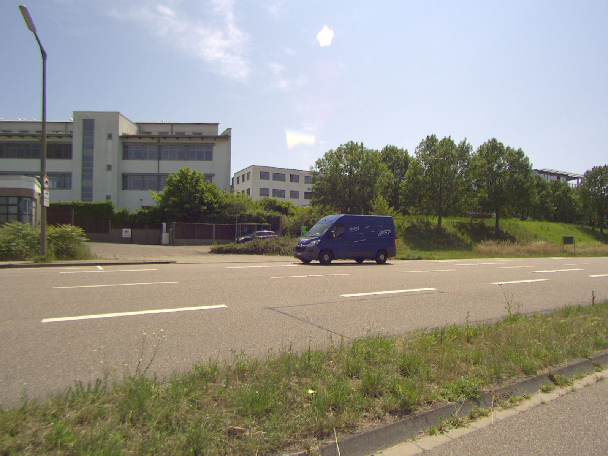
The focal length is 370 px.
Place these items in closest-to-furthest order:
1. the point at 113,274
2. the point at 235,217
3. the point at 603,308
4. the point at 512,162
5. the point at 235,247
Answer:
the point at 603,308, the point at 113,274, the point at 235,247, the point at 235,217, the point at 512,162

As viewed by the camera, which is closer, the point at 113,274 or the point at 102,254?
the point at 113,274

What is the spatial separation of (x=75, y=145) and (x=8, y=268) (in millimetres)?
43057

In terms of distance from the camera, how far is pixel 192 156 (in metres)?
50.3

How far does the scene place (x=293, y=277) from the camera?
36.8ft

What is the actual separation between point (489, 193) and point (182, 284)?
41854 mm

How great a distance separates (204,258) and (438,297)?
13008mm

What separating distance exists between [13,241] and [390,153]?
4205cm

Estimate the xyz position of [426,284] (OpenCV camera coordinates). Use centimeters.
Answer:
(342, 152, 1056)

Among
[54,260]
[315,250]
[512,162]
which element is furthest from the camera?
[512,162]

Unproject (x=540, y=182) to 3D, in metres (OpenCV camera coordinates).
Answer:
(40.27, -7.36, 65.38)

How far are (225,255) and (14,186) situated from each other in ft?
55.3

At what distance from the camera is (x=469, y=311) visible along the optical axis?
23.1ft

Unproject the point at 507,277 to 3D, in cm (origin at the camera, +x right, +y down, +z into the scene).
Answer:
(678, 159, 1275)

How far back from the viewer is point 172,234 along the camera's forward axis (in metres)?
35.4

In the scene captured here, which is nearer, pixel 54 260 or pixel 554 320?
pixel 554 320

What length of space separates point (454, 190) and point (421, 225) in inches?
193

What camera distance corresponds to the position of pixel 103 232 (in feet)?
129

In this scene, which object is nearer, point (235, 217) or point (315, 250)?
point (315, 250)

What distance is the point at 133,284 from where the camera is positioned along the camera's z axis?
9249 millimetres

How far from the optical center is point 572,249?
34.2 metres

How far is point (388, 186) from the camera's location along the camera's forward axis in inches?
1695

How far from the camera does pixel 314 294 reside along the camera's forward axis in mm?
8458
